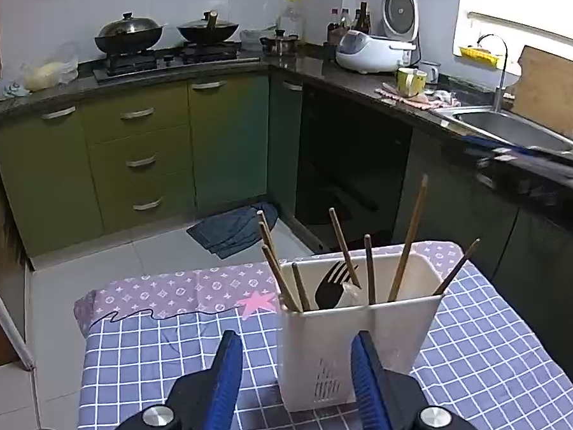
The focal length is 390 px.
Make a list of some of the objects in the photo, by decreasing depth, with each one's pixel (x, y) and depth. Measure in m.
black wok: [209, 30], 1.601 m
black gas stove: [113, 68], 1.513 m
white rice cooker: [358, 51], 1.479 m
black wok: [130, 34], 1.427 m
yellow mug: [411, 82], 1.159 m
black fork: [329, 292], 0.367 m
white utensil holder: [314, 347], 0.323 m

